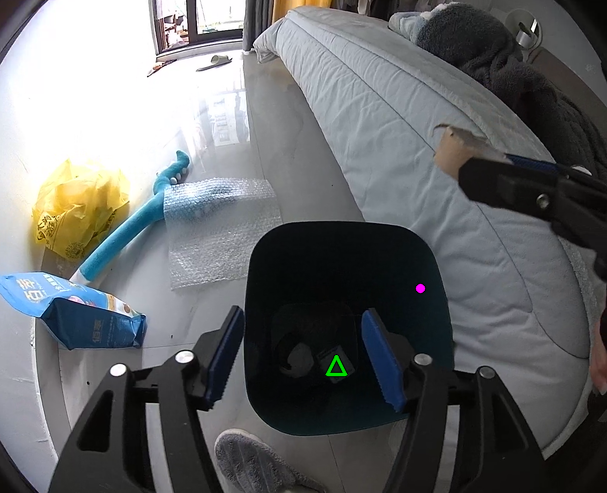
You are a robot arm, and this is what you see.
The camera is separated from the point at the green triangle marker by forty-three centimetres.
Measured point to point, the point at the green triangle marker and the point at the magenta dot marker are twenty-five centimetres apart.
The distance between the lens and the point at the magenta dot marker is twenty-eight centimetres.
